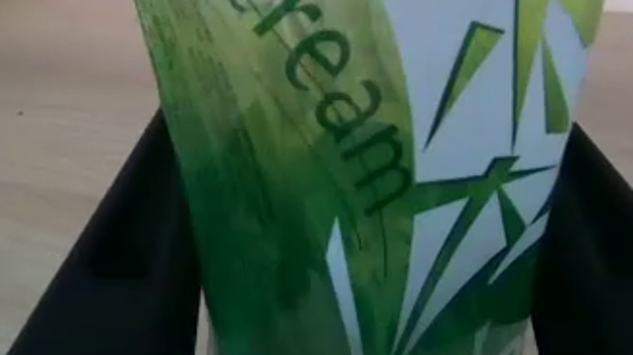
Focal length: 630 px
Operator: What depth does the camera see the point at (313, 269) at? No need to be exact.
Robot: 3 in
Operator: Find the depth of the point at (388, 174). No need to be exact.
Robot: 3 in
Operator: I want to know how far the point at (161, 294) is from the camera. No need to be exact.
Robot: 3 in
